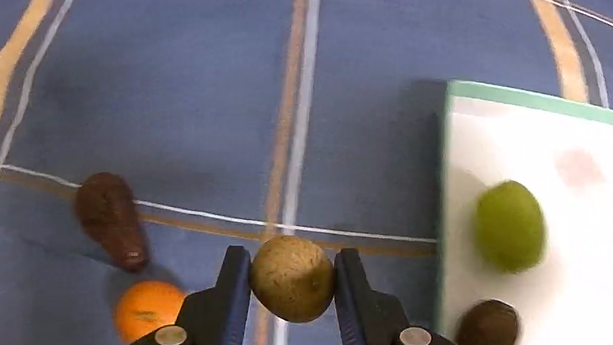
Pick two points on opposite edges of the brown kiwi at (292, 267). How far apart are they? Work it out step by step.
Physical size ≈ 2.5 cm
Opposite edges: (292, 235), (292, 323)
Size in the image = 323 − 235 = 88 px
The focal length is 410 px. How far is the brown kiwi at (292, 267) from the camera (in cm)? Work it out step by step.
Distance from the camera = focal length × physical size / size in the image = 410 × 2.5 / 88 = 11.6 cm
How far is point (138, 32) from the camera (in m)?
0.28
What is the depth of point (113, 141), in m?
0.24
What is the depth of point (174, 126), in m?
0.25
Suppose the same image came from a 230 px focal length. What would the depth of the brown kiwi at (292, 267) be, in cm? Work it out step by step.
Distance from the camera = focal length × physical size / size in the image = 230 × 2.5 / 88 = 6.5 cm
